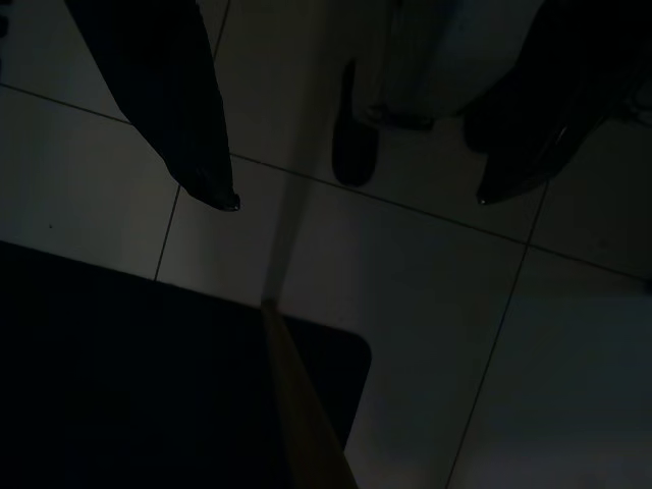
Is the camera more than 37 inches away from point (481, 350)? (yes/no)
no
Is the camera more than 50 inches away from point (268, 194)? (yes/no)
no
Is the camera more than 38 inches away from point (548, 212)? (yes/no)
no
